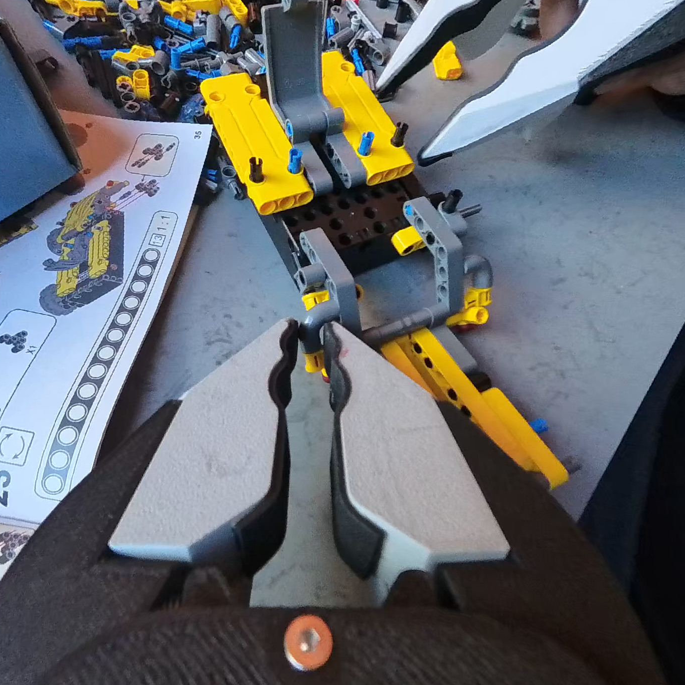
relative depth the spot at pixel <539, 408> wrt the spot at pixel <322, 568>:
42 millimeters
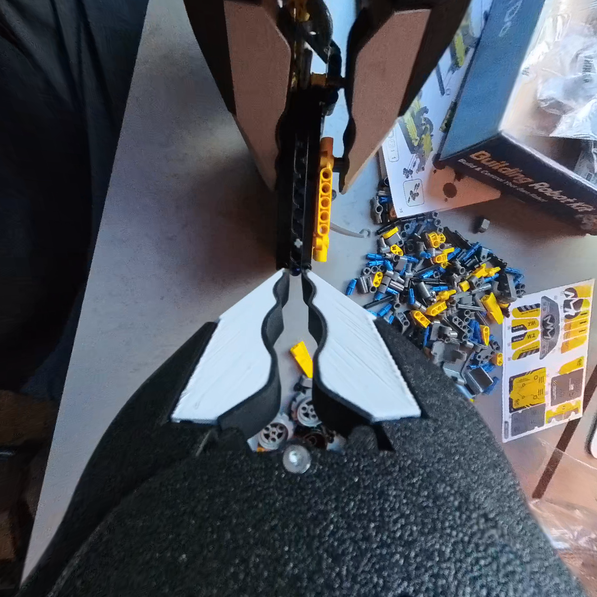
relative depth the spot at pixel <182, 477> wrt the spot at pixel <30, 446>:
-779 millimeters
